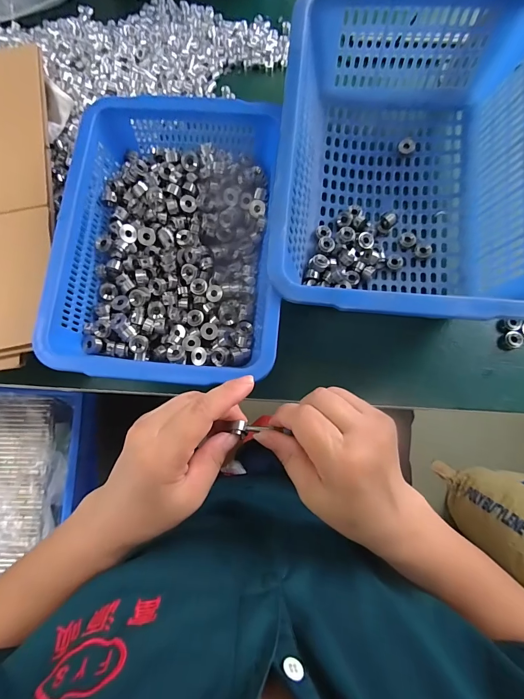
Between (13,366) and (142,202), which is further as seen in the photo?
(142,202)

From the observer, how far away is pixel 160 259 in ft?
1.351

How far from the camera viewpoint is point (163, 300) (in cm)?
40.0

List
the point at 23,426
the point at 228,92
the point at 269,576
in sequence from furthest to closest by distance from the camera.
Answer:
the point at 23,426, the point at 228,92, the point at 269,576

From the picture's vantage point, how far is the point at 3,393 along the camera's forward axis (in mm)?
749

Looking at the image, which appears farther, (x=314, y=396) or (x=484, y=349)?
(x=484, y=349)

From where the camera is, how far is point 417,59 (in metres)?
0.437

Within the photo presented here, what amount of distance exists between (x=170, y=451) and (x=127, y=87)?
0.511 m

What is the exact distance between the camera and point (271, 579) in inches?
8.91

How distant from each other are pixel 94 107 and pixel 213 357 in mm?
301

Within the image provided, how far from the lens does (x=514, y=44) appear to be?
0.404 metres

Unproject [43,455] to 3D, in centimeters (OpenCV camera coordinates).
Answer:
(-46.7, 22.9, 73.7)

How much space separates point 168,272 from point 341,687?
38.4 centimetres

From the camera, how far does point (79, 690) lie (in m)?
0.172

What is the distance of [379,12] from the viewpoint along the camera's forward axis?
1.315ft

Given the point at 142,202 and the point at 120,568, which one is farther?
the point at 142,202

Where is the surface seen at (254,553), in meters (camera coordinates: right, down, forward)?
(-0.006, 0.150, 0.252)

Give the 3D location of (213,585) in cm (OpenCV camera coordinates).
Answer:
(-3.2, 15.5, 22.5)

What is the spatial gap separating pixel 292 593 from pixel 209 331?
0.854ft

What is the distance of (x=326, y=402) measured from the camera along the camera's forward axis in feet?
0.817

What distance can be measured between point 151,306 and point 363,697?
36.1 centimetres

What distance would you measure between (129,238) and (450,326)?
38.9 cm

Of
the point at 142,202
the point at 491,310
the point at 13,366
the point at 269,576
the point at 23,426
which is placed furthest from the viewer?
the point at 23,426
